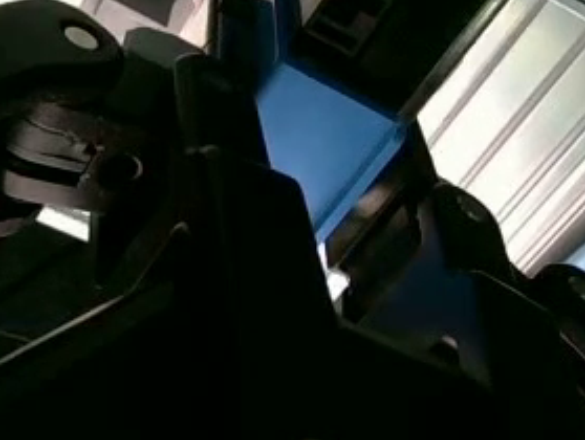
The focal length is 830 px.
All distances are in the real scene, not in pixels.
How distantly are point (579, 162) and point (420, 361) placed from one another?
512 millimetres

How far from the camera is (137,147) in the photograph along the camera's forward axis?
0.11m

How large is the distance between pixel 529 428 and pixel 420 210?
4.7 cm

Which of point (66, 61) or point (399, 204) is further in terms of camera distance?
point (399, 204)

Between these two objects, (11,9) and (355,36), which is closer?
(11,9)

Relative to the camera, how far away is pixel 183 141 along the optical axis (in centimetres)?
10.3

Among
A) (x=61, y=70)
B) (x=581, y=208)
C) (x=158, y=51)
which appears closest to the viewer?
(x=61, y=70)

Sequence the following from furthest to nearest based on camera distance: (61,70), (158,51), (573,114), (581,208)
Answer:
(581,208) → (573,114) → (158,51) → (61,70)

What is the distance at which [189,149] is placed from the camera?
99 millimetres

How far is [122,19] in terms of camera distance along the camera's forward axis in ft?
1.57

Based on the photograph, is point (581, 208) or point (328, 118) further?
point (581, 208)

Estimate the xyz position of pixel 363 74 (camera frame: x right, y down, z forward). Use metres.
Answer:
(0.011, -0.023, 0.132)

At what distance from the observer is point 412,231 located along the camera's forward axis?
12.9cm

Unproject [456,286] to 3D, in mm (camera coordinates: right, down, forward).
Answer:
(21, 8, 109)

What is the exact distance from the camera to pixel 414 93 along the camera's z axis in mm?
133

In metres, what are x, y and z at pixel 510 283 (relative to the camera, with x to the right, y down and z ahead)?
(0.030, 0.008, 0.118)

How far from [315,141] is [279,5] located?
0.03 m

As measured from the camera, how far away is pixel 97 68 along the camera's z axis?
0.351 ft

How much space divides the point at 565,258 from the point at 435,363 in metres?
0.56

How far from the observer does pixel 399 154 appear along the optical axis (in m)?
0.14

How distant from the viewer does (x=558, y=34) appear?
509 millimetres
